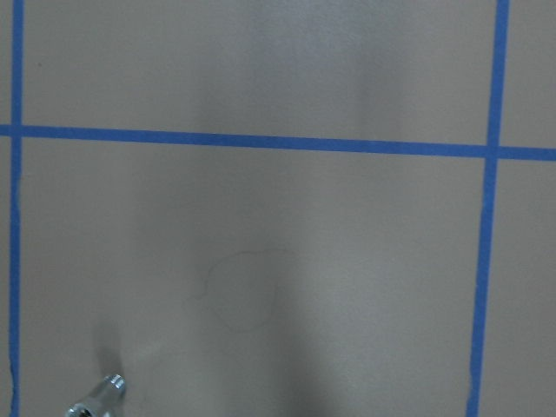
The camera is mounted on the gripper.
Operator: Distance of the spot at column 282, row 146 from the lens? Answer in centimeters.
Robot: Approximately 33.6 centimeters.
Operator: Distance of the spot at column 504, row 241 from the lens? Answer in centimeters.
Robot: Approximately 32.8 centimeters.
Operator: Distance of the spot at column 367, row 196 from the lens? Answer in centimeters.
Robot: Approximately 33.3 centimeters.
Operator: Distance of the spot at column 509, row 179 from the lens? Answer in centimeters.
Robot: Approximately 32.4 centimeters.
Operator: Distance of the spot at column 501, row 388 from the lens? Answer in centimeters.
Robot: Approximately 33.4 centimeters.
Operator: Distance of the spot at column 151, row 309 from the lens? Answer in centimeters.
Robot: Approximately 35.1 centimeters.
